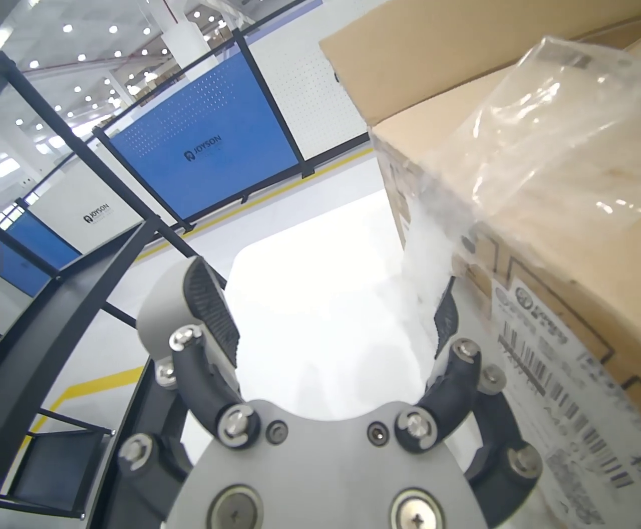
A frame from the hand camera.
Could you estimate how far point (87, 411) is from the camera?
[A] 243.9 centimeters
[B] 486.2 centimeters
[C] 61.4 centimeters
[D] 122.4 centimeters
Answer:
D
